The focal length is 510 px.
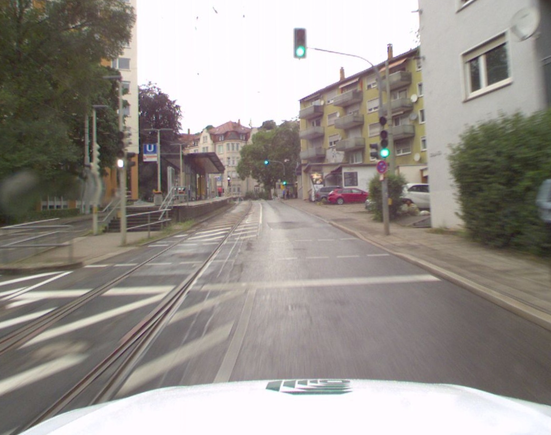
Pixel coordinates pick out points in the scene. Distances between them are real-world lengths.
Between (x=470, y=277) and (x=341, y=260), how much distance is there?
10.9ft

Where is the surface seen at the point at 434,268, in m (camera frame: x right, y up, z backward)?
(2.80, -0.87, -8.92)

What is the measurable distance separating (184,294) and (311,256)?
437 centimetres

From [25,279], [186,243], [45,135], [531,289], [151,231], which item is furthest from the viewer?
[45,135]

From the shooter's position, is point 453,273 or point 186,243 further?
point 186,243

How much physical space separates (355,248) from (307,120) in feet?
192

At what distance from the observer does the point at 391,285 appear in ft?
25.6

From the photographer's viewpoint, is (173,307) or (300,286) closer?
(173,307)

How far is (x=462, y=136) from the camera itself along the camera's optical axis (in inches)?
502

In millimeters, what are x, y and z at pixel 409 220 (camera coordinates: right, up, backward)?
(5235, -100, -19683)

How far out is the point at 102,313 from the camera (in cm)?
682

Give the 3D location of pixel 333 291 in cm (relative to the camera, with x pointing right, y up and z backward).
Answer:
(87, -106, -763)

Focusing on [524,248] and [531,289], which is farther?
[524,248]

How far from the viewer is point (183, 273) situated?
9834 millimetres

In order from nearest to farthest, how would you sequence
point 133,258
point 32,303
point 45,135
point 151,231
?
point 32,303, point 133,258, point 151,231, point 45,135

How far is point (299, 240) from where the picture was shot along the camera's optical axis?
14944mm

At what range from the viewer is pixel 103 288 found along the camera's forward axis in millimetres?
8642

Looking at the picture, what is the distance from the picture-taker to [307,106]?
66.8m

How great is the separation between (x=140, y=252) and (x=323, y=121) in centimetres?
5510

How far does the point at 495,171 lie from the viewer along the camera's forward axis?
35.9 feet

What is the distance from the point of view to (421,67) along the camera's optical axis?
16.9m

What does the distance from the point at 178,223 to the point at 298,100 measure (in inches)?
1984

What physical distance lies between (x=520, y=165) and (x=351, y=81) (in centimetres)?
5278
